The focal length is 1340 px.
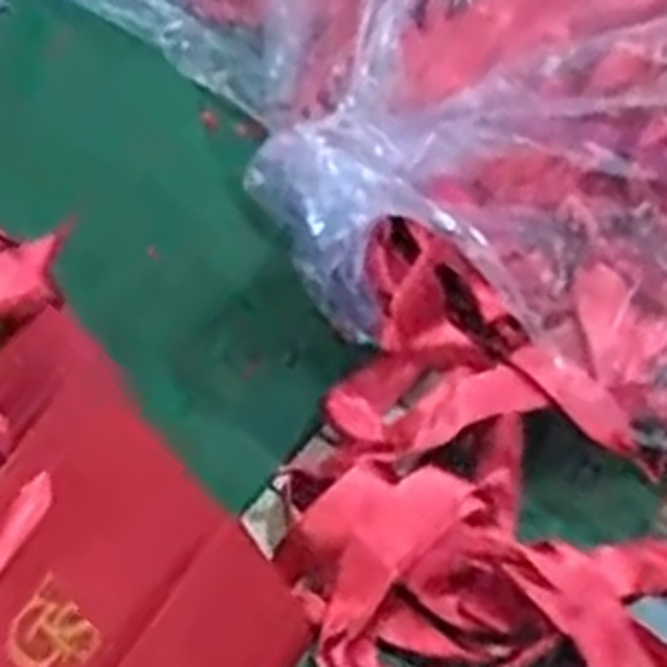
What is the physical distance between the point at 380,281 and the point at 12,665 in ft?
0.699

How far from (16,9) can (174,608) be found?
377mm

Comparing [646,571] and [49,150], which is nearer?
[646,571]

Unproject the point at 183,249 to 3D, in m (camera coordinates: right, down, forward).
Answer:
(-0.070, -0.040, 0.621)

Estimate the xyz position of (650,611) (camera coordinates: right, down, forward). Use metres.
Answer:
(0.113, 0.099, 0.488)

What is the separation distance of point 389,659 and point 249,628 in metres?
0.056

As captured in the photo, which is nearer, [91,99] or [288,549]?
[288,549]

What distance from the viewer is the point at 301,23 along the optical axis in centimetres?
59.5

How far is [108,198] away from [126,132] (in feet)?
0.118

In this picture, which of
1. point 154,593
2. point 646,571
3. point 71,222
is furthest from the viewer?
point 71,222

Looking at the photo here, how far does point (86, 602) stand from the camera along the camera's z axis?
16.52 inches

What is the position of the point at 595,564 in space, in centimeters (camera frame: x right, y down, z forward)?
(9.3, 8.3, 48.9)

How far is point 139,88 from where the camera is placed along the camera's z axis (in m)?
0.660

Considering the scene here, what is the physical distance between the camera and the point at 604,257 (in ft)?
1.745

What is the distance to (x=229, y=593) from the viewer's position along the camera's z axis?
0.452m

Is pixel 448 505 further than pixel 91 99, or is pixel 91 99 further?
pixel 91 99

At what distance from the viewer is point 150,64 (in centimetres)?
66.2

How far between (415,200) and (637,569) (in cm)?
15.6

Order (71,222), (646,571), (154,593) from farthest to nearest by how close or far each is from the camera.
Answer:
(71,222), (646,571), (154,593)

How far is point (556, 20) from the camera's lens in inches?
21.11

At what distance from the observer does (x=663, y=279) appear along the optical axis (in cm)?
52.9

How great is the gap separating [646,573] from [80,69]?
1.223ft

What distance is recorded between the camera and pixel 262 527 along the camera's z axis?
510mm
